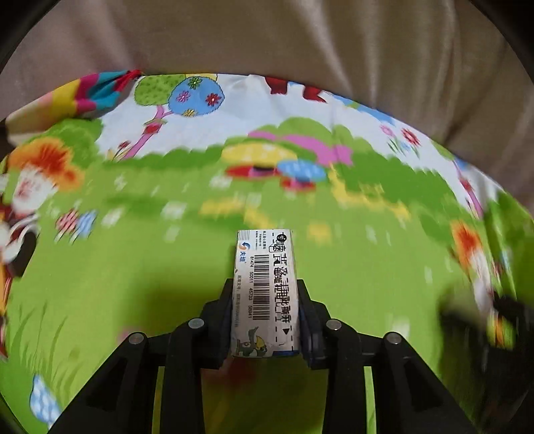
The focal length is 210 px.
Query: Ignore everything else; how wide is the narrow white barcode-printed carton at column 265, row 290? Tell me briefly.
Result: Somewhere near 1.3 inches.
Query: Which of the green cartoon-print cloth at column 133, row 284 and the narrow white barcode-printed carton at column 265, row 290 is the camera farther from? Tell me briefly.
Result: That would be the green cartoon-print cloth.
